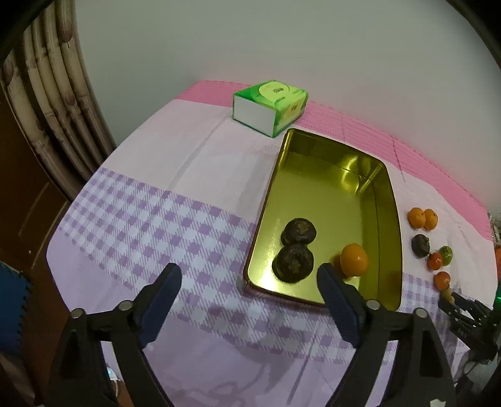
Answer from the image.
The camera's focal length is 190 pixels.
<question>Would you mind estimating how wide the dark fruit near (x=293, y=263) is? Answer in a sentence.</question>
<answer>Width-wise, the dark fruit near (x=293, y=263) comes in at 4.4 cm.</answer>
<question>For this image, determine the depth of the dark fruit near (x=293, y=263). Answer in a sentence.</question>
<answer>The depth of the dark fruit near (x=293, y=263) is 18.9 cm.</answer>
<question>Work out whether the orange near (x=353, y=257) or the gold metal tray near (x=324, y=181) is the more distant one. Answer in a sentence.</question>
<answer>Measured from the camera, the farther of the orange near (x=353, y=257) and the gold metal tray near (x=324, y=181) is the gold metal tray.</answer>
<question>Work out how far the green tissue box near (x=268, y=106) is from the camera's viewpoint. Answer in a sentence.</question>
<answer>The distance from the camera to the green tissue box near (x=268, y=106) is 28.4 cm.</answer>
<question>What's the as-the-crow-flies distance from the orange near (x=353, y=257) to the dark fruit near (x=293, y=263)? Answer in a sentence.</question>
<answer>The real-world distance between the orange near (x=353, y=257) and the dark fruit near (x=293, y=263) is approximately 7.5 cm.</answer>
